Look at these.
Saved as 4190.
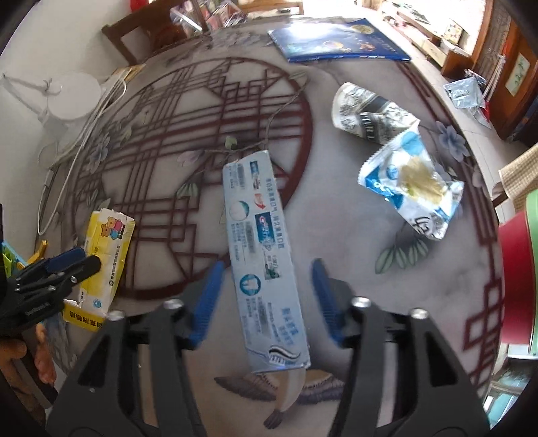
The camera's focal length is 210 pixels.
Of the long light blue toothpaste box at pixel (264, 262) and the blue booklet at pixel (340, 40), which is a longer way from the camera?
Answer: The blue booklet sits farther back.
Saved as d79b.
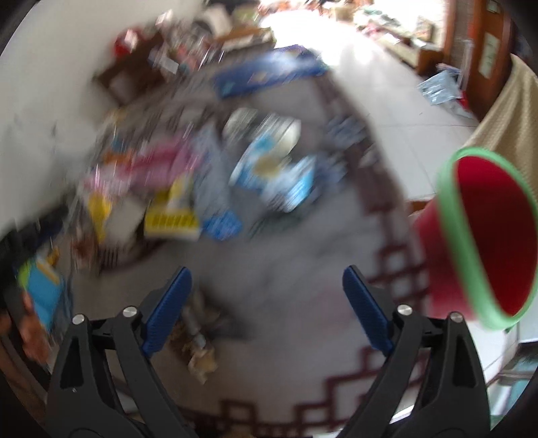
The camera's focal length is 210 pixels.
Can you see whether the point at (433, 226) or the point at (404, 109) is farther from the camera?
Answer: Looks like the point at (404, 109).
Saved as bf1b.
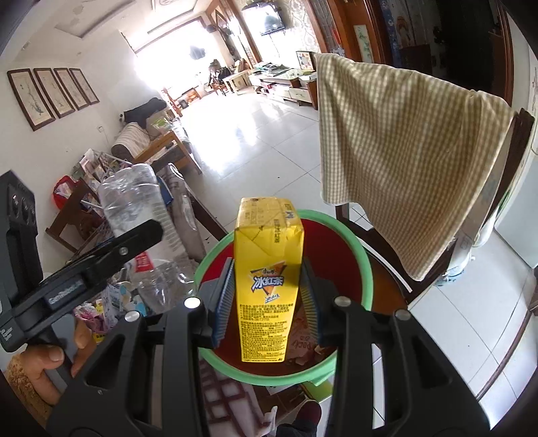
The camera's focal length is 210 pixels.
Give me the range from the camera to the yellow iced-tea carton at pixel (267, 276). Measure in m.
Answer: I'd estimate 0.110 m.
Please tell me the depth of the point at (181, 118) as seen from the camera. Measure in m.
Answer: It's about 4.219 m away.
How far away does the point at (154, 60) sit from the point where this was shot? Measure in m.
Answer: About 3.281 m.
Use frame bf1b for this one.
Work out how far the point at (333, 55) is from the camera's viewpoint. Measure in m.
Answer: The depth is 0.305 m.
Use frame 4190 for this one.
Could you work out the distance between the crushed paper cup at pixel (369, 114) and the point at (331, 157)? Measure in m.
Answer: I'd say 0.059 m.
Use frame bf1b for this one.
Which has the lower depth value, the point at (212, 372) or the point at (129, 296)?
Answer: The closer one is the point at (212, 372).
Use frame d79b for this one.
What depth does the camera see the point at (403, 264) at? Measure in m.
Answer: 0.183 m, roughly.
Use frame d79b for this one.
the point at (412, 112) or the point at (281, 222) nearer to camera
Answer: The closer one is the point at (281, 222).
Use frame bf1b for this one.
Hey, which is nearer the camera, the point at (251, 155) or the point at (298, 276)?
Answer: Closer: the point at (298, 276)
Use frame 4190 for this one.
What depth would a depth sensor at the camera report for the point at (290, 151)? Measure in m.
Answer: Estimated at 0.204 m.
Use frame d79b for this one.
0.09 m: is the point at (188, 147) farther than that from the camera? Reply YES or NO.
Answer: YES
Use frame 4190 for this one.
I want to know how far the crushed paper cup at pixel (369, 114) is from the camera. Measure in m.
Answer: It's roughly 0.152 m from the lens.
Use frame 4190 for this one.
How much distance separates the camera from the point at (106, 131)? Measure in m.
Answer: The point at (106, 131) sits about 0.303 m away.
